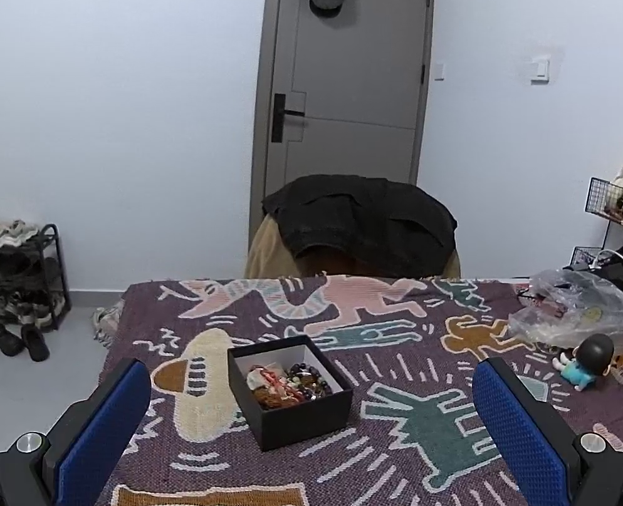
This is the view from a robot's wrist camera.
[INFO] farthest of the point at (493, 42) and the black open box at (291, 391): The point at (493, 42)
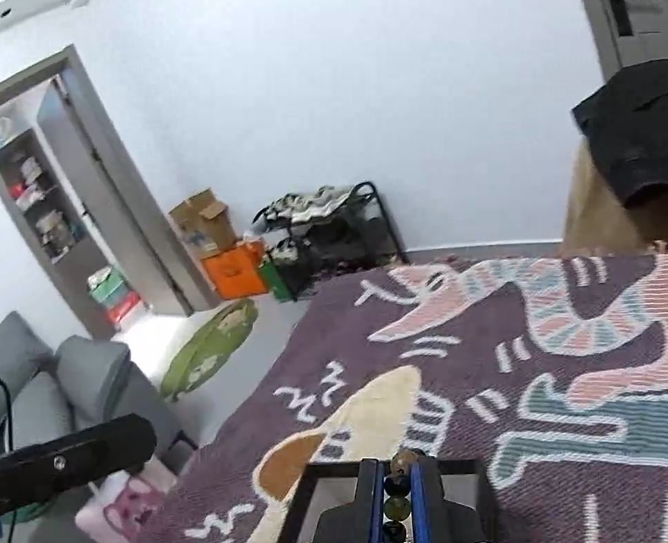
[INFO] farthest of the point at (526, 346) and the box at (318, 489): The point at (526, 346)
